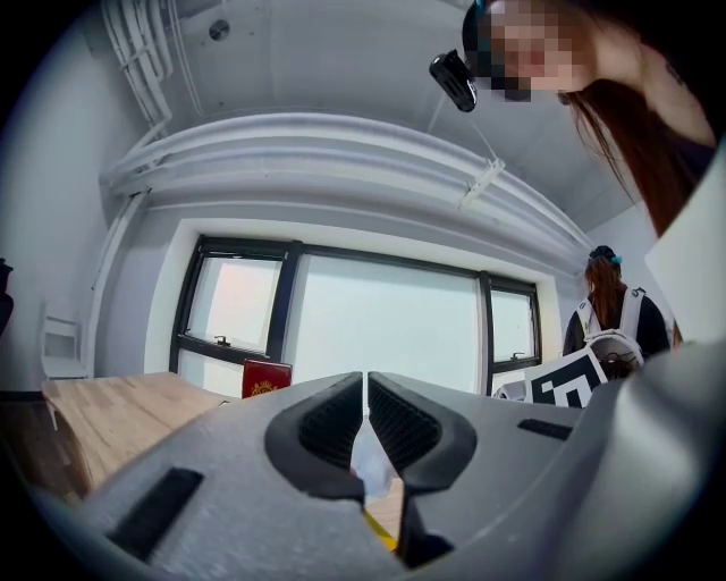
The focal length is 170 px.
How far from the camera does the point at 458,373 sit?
1.21 meters

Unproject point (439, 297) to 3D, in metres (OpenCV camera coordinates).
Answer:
(0.628, 0.067, 1.353)

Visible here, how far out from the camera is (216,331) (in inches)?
41.61

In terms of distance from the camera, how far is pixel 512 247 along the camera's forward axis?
123.2 cm

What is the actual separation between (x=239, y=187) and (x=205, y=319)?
1.04 m

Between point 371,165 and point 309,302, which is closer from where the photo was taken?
point 371,165

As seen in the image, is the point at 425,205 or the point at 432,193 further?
the point at 425,205

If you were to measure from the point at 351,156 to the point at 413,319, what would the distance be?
3.784 feet

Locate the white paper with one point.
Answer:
[371, 460]

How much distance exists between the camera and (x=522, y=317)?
1.44 metres

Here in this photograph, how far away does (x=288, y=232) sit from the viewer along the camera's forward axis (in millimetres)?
1111

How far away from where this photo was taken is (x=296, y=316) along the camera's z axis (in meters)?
1.18

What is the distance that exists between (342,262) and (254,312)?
765 mm

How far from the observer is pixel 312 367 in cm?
110.4

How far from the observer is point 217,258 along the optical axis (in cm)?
118.2

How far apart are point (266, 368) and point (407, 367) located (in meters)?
0.98

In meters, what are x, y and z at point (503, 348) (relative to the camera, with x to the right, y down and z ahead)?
(1.309, 0.558, 1.306)

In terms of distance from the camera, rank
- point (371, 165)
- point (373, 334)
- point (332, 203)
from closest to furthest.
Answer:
point (371, 165) → point (332, 203) → point (373, 334)
